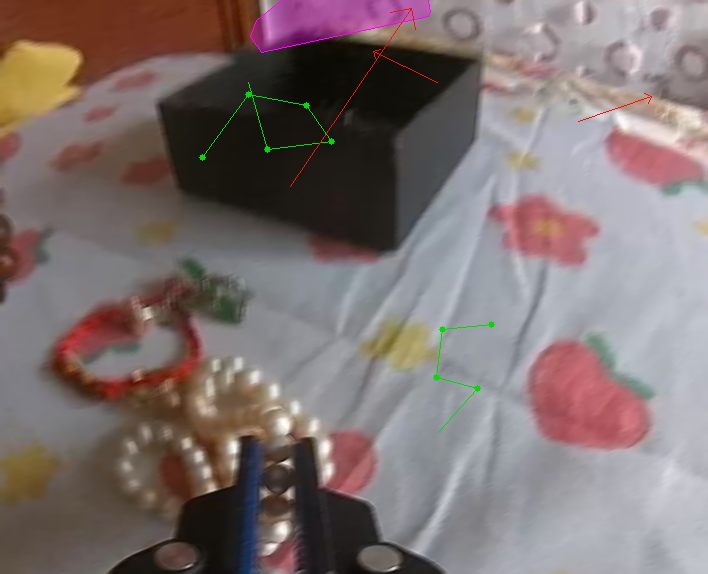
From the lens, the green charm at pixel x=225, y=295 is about 20.3 cm away.
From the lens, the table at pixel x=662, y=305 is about 20.4 cm away.
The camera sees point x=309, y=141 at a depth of 20.8 cm.
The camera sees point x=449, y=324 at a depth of 19.6 cm.
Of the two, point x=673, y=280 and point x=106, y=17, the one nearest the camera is point x=673, y=280.
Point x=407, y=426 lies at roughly 16.3 cm from the camera.
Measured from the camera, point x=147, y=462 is 14.8 cm away.
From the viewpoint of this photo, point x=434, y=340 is 19.0 cm away.
